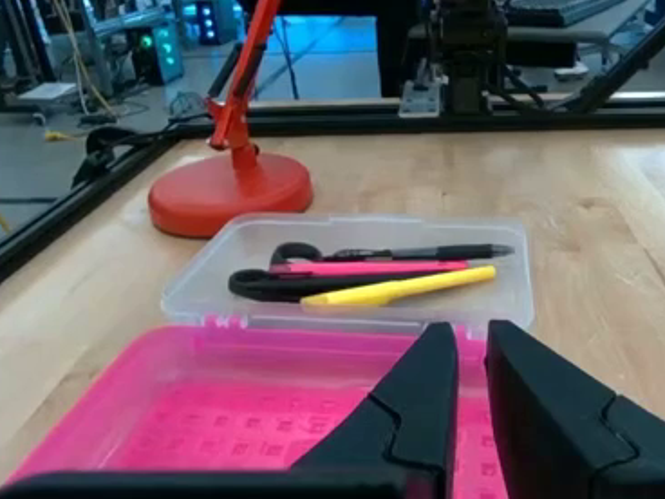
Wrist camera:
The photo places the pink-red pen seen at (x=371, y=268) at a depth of 16.2 inches.
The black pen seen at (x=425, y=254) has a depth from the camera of 16.6 inches.
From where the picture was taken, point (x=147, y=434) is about 12.9 inches away.
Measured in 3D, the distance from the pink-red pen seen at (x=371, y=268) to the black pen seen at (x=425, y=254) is 1.7 inches.
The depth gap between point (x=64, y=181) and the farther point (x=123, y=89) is 57.2 inches.
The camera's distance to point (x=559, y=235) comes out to 18.4 inches.
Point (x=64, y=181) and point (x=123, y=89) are 67.2 inches apart.
